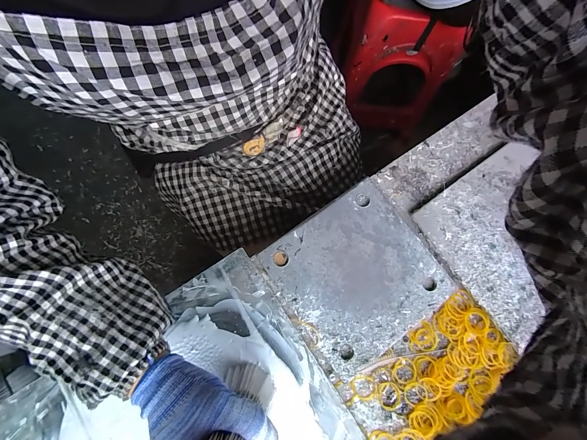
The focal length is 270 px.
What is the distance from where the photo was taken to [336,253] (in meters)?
0.364

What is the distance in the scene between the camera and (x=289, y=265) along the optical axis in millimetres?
358

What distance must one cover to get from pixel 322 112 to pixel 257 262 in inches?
11.03

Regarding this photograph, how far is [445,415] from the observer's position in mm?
319

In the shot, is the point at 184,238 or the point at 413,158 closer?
the point at 413,158

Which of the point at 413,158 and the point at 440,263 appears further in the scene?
the point at 413,158

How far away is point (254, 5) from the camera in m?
0.166

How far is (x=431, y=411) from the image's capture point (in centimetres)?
32.3

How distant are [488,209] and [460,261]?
8.5 cm

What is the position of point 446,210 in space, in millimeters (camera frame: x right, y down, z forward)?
(208, -13, 371)

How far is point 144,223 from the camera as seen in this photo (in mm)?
1042

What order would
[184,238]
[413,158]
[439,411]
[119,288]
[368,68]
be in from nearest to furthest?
[119,288]
[439,411]
[413,158]
[368,68]
[184,238]

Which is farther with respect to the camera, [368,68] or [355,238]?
[368,68]

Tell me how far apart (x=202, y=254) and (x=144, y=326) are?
2.658 ft

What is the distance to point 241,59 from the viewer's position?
208 millimetres

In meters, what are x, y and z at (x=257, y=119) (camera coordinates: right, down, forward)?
(-0.047, -0.134, 0.362)

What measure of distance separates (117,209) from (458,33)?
1.251 m

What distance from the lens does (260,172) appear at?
17.63 inches

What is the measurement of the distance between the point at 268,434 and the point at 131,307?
17.2cm

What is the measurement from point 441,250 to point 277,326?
238 mm

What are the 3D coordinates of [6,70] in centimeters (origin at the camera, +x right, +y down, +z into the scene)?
(-19.3, -10.1, 18.3)

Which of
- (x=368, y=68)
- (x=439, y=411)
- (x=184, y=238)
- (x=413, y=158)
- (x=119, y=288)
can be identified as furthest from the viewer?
(x=184, y=238)

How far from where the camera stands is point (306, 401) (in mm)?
324
